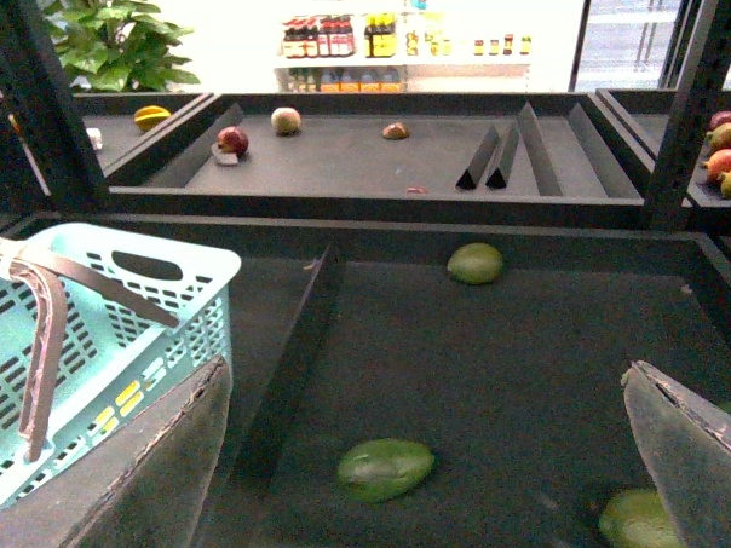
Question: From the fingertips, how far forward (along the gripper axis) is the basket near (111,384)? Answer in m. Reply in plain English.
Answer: Looking down the gripper's axis, the fingertips are behind the basket near (111,384) by 0.202 m.

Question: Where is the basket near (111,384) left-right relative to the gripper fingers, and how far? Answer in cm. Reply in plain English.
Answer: In the left-right direction, the basket near (111,384) is displaced from the claw by 22.4 cm left.

